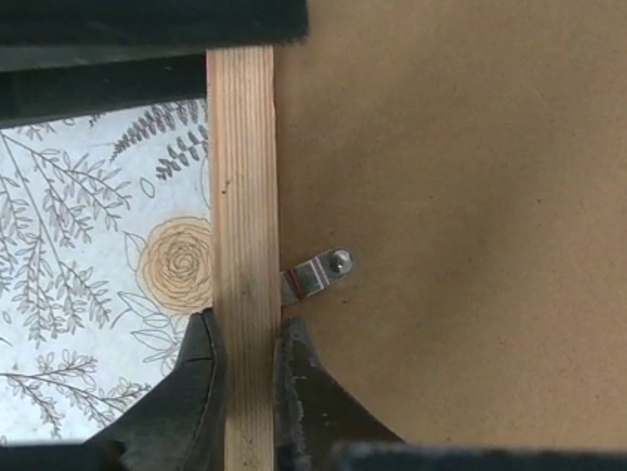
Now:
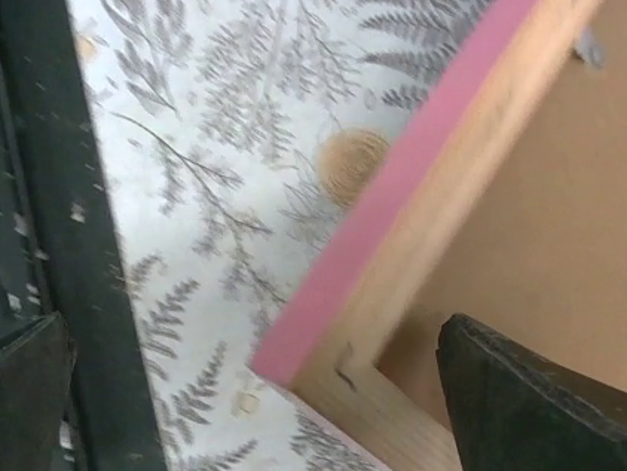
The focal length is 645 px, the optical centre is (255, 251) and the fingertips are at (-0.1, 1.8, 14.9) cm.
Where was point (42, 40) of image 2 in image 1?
out of view
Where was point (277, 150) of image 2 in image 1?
[102, 306]
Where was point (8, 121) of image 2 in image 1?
out of view
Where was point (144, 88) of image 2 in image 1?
out of view
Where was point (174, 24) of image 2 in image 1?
out of view
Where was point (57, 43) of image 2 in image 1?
out of view
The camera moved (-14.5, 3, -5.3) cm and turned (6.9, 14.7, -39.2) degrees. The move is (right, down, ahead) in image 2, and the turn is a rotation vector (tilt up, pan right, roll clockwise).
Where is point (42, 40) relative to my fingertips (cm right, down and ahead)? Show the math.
In image 1: out of view, so can't triangulate
Estimated depth ≈ 29.0 cm
Right of the camera = (x - centre x) * depth / focal length = (42 - 255) * 29.0 / 645 = -9.6 cm
Down from the camera = (y - centre y) * depth / focal length = (40 - 251) * 29.0 / 645 = -9.5 cm
Offset = (right, down, depth) - fingertips = (-9.6, -9.5, 29.0) - (-0.1, 1.8, 14.9) = (-9.5, -11.3, 14.1) cm
Between the fingers? no
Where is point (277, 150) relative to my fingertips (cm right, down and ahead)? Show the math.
In image 1: (102, 306)
Lens distortion: small
With the camera's turn undone = (102, 306) rotated by (-6.9, -14.7, 39.2) degrees = (-105, 208)
Shift in x = -105 - 277 = -382 px
Pixels from centre = -105 - 255 = -360 px
Depth = (focal length * move right - pixels from centre * move ahead) / shift = (645 * (-14.5) - (-360) * (-5.3)) / (-382) = (-9352.5 - 1908) / (-382) = -11260.5 / (-382) = 29.5 cm
Right of the camera = (x - centre x) * depth / focal length = (277 - 255) * 29.5 / 645 = 1.0 cm
Down from the camera = (y - centre y) * depth / focal length = (150 - 251) * 29.5 / 645 = -4.6 cm
Offset = (right, down, depth) - fingertips = (1.0, -4.6, 29.5) - (-0.1, 1.8, 14.9) = (1.1, -6.4, 14.6) cm
Between the fingers? no
